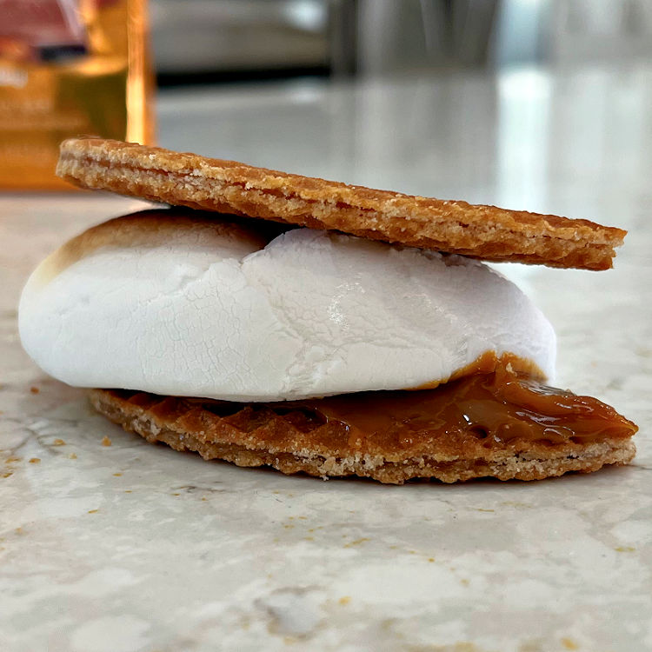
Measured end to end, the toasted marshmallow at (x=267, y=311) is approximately 6.9 cm.
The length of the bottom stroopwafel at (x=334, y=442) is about 6.8 cm.
